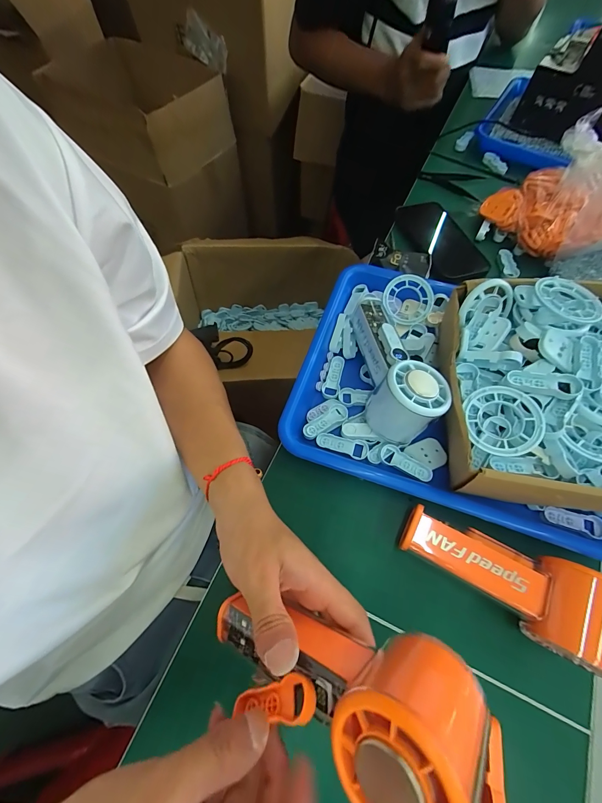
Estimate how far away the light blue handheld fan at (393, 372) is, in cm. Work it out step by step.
Opposite edges: (356, 307), (445, 414)
Real span: about 13.5 cm
Apparent span = sqrt((445 - 356)^2 + (414 - 307)^2) = 139 px
Focal length: about 320 px
Distance = focal length * real span / apparent span = 320 * 13.5 / 139 = 31.1 cm
